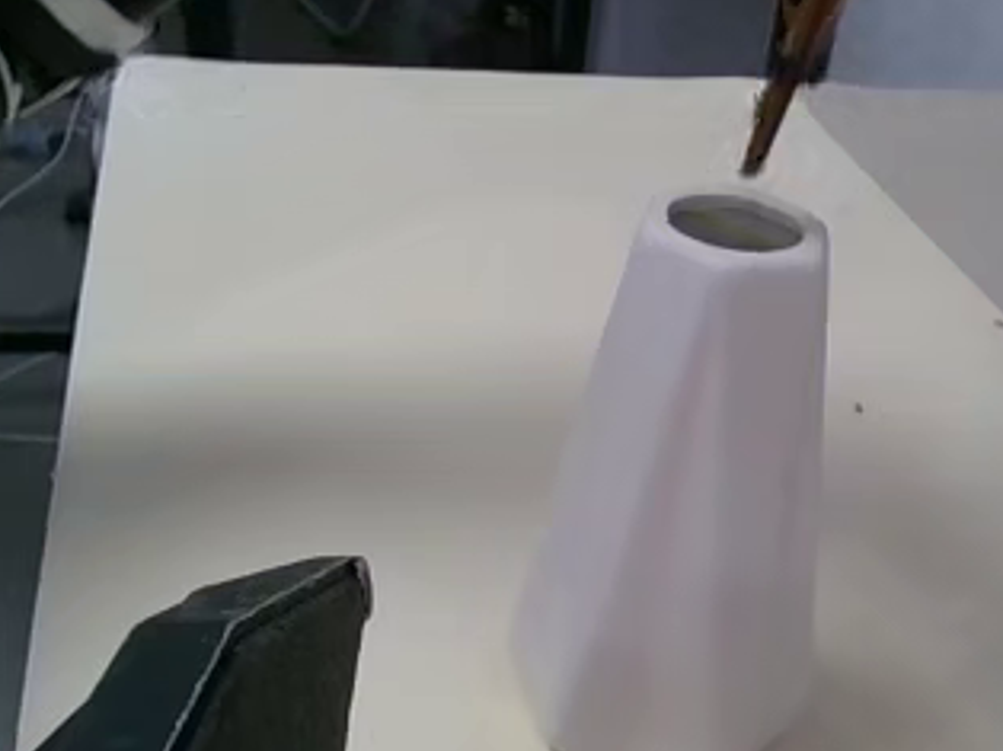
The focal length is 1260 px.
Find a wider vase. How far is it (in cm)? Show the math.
Location: (666, 605)
Endpoints: (559, 483), (818, 493)
Apparent size = sqrt((818 - 559)^2 + (493 - 483)^2) = 259 px
Actual size: about 6.2 cm
Depth = focal length * actual size / apparent size = 1260 * 6.2 / 259 = 30.2 cm
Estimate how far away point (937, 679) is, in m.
0.390
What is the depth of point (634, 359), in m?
0.278
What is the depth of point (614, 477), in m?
0.289
